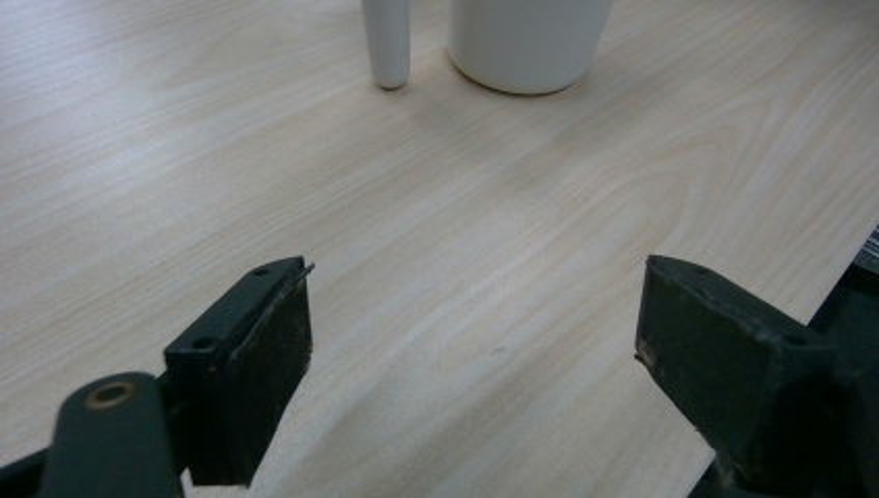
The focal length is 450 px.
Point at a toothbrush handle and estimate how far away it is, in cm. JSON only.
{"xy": [394, 36], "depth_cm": 18.1}
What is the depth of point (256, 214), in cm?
16.0
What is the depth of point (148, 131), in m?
0.182
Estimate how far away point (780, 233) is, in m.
0.167
